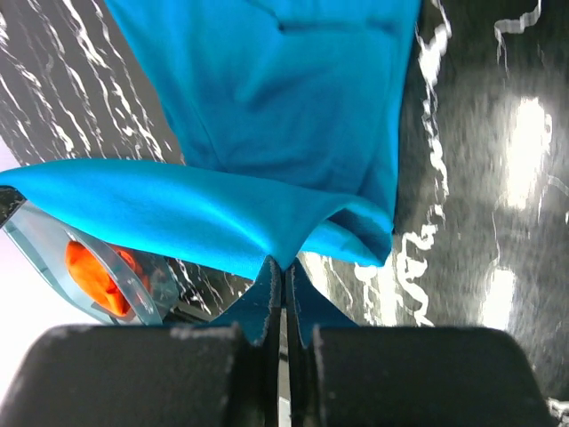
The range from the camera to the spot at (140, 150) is 0.394 m.
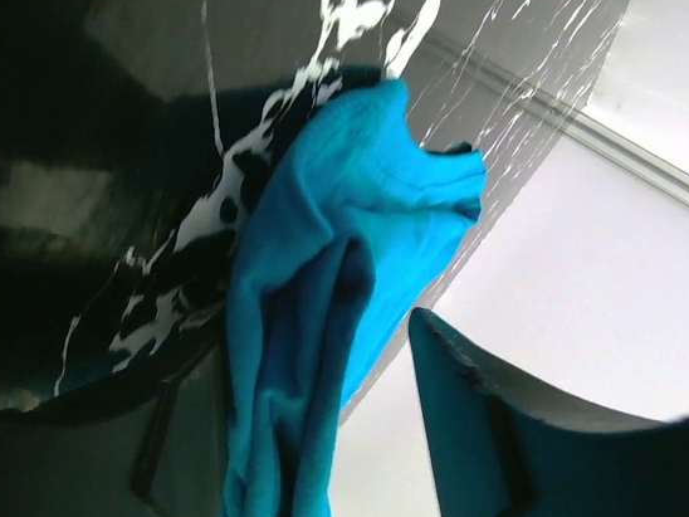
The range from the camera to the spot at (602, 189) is 0.684 m.
